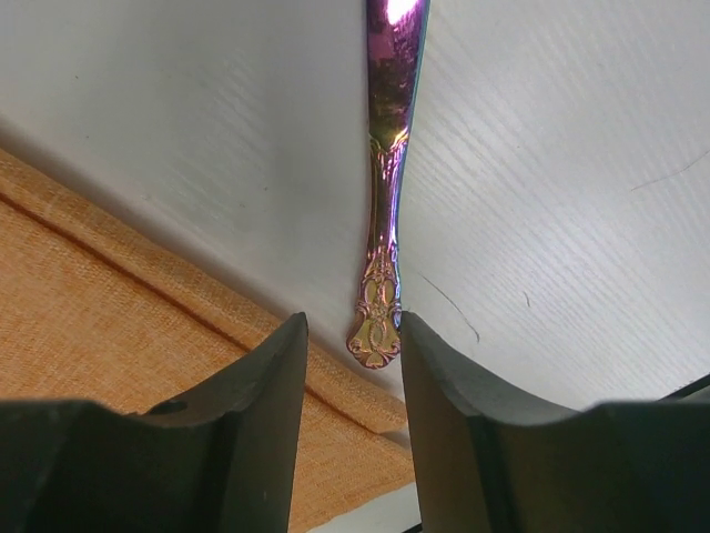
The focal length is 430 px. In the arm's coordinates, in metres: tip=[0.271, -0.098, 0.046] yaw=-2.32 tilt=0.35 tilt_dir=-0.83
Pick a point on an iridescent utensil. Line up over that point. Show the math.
Iridescent utensil: at (395, 21)
Spot straight below the gripper: (351, 271)
Gap right in the picture: about 0.015 m
Gap up in the picture: about 0.090 m
Picture right, in the arm's axes = (cos(yaw), sin(yaw)) = (cos(-2.32), sin(-2.32)) = (-0.681, -0.732)
Picture up, in the arm's axes = (-sin(yaw), cos(yaw)) = (0.732, -0.681)
Move = gap right * picture right + gap up * picture up = 0.015 * (-0.681, -0.732) + 0.090 * (0.732, -0.681) = (0.056, -0.072) m
Target = tip + move = (0.271, -0.098) + (0.056, -0.072) = (0.327, -0.170) m
Distance to move = sqrt(0.056^2 + (-0.072)^2) = 0.091 m
Already lined up (within 0.02 m)? 0.091 >= 0.02, so no
